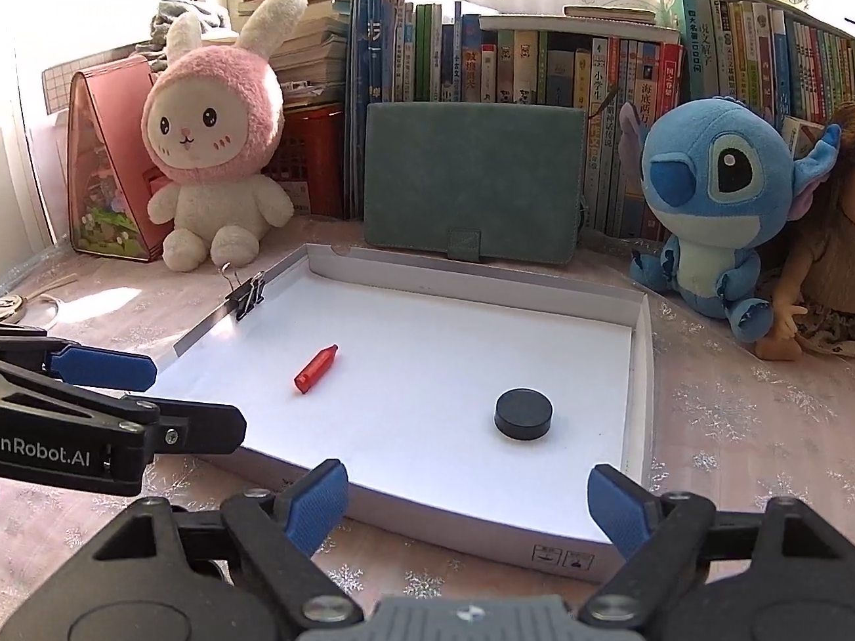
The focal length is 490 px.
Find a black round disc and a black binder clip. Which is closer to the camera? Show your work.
Black round disc: at (523, 410), depth ≈ 28.2 cm
Black binder clip: at (247, 294), depth ≈ 35.0 cm
Compare the depths: 28.2 < 35.0
Closer: black round disc
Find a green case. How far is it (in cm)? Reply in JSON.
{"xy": [469, 182], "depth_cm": 44.4}
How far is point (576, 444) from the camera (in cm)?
27.5
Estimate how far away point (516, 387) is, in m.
0.316
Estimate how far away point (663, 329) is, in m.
0.379
